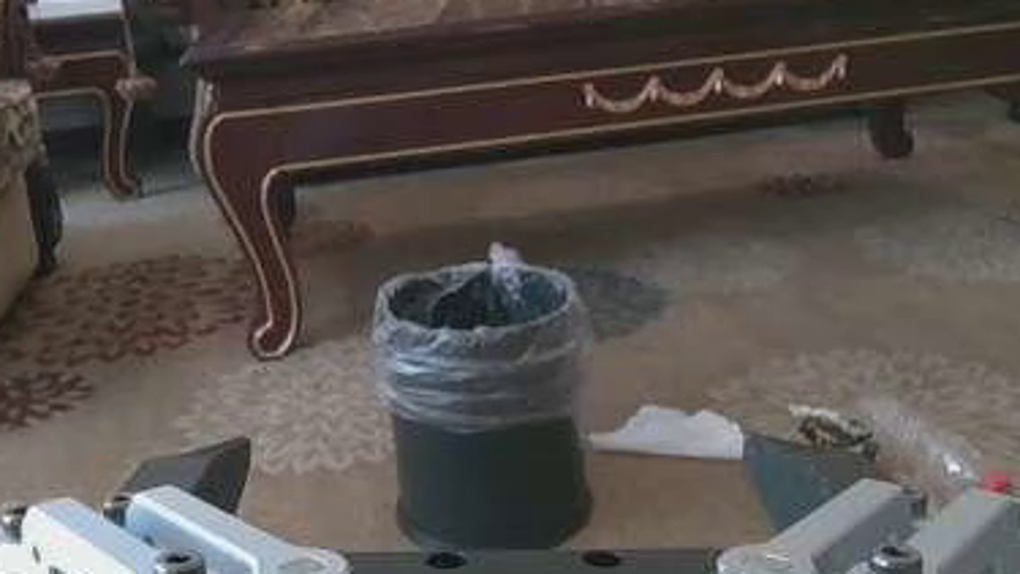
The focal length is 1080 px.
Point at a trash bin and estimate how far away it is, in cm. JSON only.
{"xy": [480, 346], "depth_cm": 108.4}
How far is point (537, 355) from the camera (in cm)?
109.5
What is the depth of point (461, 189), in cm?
269.3
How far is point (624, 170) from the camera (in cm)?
272.6
